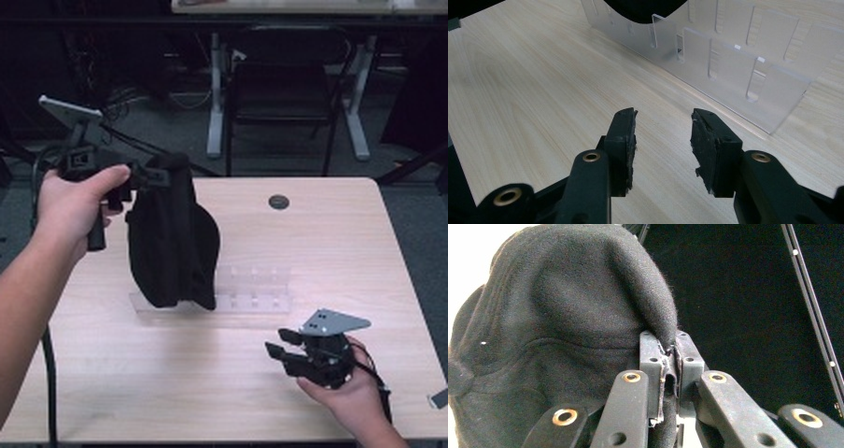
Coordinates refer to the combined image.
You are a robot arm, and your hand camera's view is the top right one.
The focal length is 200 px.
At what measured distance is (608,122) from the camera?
0.210 metres

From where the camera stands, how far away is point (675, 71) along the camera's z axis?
0.229m

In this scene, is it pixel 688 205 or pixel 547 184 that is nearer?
pixel 688 205

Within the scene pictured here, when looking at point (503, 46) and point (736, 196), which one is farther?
point (503, 46)

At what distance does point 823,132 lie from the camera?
0.178 metres

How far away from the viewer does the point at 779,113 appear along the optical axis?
15.8cm

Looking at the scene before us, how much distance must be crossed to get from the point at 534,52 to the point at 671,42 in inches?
8.49

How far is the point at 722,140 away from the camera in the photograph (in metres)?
0.074

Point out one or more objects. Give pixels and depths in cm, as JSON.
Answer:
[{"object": "rack", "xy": [738, 65], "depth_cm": 15.9}]

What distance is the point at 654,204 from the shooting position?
0.520 ft

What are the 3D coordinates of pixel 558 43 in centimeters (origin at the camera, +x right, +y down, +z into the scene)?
(-13.4, -10.4, 30.7)

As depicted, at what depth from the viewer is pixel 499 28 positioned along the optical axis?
1.172 ft

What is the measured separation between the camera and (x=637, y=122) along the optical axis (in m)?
0.205

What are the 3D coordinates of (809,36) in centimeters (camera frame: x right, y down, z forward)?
(13.5, -6.3, 16.6)

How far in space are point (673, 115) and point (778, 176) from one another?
0.482 feet

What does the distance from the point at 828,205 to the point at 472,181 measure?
0.834 feet

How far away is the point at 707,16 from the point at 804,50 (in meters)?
0.102

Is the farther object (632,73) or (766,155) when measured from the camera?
(632,73)
